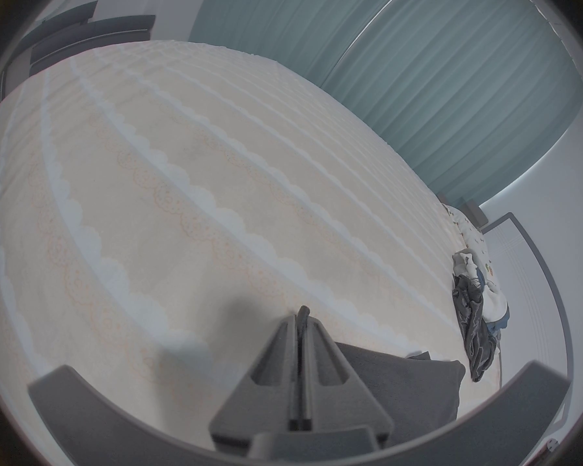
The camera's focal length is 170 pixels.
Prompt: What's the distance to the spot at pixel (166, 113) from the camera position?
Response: Close to 13.6 cm.

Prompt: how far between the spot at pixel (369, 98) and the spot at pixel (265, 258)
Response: I'd say 144.7 cm.

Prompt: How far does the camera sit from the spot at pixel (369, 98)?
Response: 96.6 cm, roughly.

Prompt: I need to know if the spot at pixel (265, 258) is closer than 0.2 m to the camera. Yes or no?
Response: Yes.

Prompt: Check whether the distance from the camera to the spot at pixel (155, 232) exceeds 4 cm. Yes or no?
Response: Yes.

